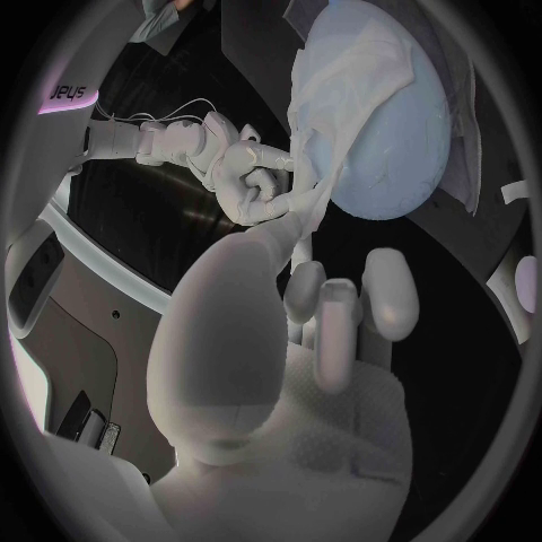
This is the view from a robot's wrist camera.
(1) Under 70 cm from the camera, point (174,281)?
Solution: No
